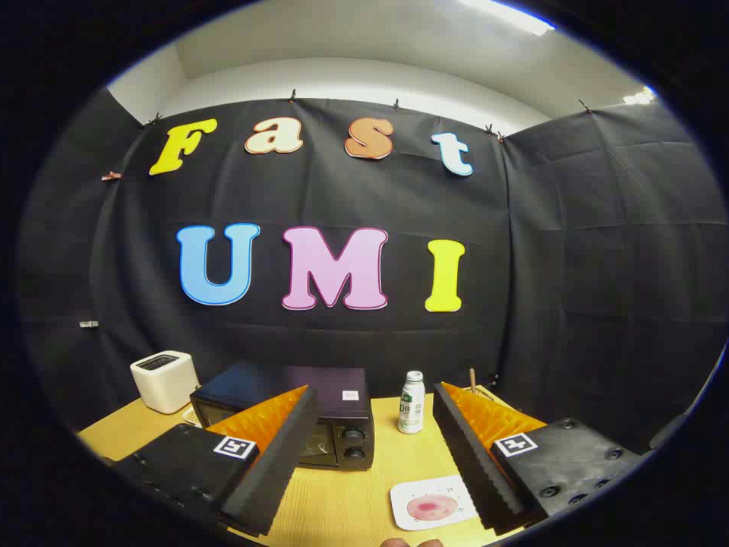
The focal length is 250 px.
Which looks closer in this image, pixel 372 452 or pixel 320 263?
pixel 372 452

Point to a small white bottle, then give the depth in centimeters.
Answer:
(411, 403), 48.7 centimeters

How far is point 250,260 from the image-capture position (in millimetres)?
785

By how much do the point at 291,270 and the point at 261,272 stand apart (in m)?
0.106

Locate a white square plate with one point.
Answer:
(430, 501)

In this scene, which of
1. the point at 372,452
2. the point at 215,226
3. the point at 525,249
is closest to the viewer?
the point at 372,452

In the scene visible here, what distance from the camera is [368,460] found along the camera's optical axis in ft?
1.020

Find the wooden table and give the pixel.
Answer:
(342, 501)

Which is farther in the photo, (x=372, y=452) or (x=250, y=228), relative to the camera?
(x=250, y=228)

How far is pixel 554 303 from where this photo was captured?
77.7 cm

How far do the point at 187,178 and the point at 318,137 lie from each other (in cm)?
57.0

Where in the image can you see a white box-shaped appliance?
[164, 380]

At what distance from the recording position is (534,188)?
88.2cm

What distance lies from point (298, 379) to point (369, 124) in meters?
1.106

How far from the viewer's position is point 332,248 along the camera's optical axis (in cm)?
84.1

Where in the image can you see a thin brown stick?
(472, 380)

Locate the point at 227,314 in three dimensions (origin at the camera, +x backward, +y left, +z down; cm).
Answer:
(-75.4, 47.3, 15.4)

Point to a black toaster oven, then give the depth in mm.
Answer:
(344,413), 329 mm

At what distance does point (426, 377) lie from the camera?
866mm

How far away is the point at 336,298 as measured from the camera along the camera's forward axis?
829 millimetres

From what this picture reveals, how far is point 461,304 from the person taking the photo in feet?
3.007

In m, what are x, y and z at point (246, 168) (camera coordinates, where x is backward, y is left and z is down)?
(-0.803, 0.459, -0.466)

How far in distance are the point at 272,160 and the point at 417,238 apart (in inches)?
26.02
